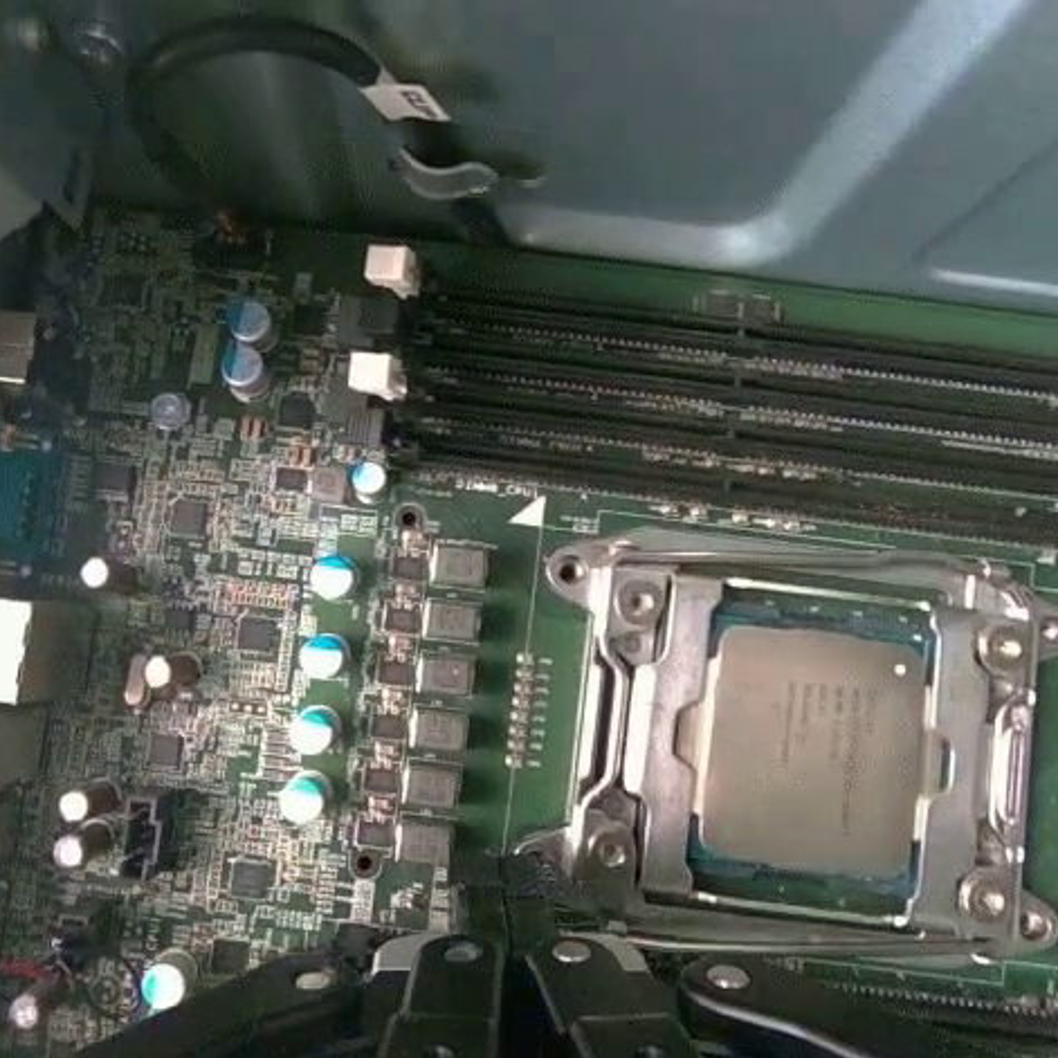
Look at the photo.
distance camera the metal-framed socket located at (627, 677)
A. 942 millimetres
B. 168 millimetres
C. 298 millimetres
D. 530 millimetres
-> B. 168 millimetres
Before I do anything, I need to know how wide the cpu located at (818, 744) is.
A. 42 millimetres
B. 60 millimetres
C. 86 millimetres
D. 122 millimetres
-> A. 42 millimetres
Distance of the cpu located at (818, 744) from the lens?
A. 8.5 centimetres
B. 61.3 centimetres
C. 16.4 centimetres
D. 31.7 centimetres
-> C. 16.4 centimetres
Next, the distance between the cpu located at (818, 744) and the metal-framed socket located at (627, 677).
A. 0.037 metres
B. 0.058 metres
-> A. 0.037 metres
